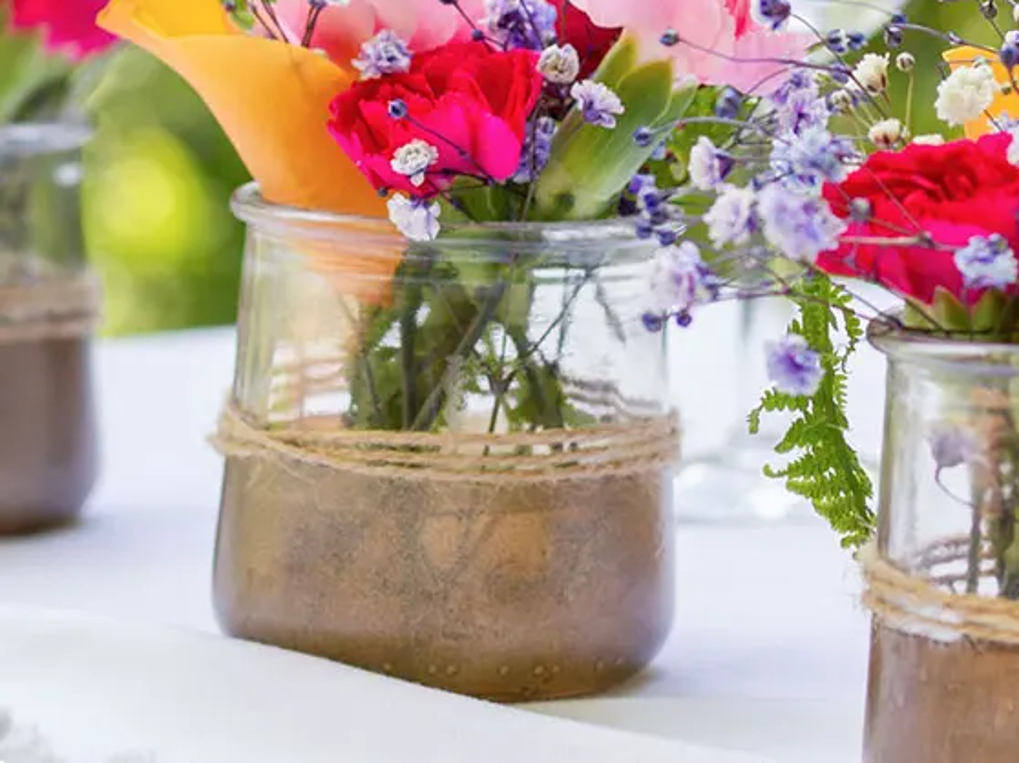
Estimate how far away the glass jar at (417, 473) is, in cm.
66.6
